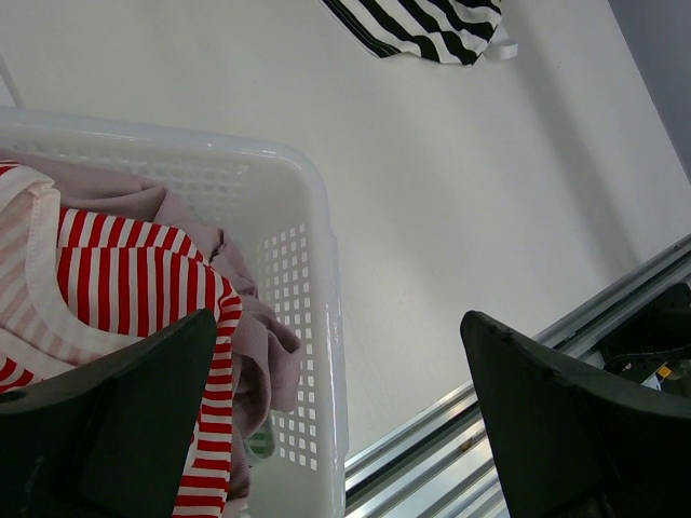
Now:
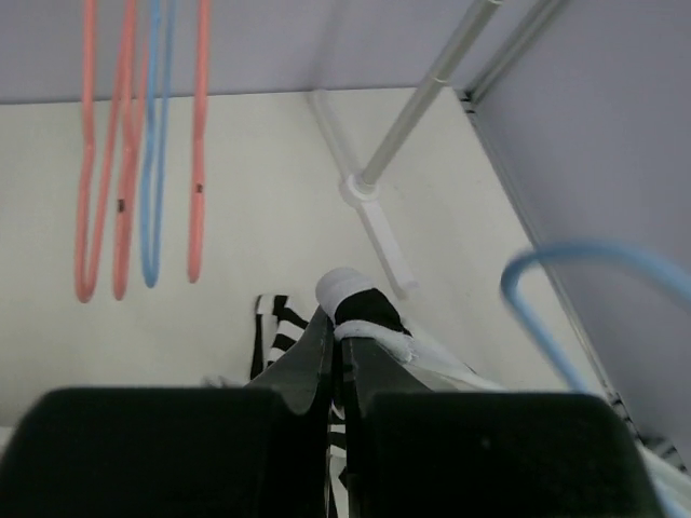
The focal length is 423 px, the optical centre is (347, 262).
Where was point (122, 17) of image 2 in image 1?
out of view
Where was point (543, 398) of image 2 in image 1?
on the gripper
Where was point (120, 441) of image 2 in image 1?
on the gripper
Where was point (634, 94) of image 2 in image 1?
out of view
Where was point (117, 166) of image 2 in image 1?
out of view
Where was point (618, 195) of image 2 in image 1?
out of view
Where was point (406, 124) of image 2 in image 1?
out of view
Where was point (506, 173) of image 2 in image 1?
out of view
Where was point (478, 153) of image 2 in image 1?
out of view
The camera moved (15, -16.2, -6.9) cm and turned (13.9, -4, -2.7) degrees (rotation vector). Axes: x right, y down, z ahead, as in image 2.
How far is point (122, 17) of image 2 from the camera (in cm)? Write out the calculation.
Match in image 1: out of view, so can't triangulate
Estimated depth ≈ 48.3 cm
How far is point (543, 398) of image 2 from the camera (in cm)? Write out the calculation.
Match in image 1: it moves with the camera, so can't triangulate
Estimated depth ≈ 3.5 cm
